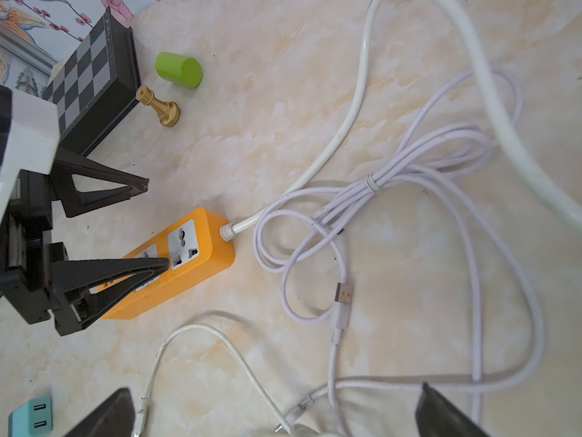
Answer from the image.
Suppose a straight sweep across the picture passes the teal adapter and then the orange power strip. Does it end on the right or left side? Right.
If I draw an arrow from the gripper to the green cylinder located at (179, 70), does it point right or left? Left.
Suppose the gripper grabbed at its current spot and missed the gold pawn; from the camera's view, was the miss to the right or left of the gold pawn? Right.
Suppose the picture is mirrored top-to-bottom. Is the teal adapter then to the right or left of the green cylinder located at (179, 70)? Left.
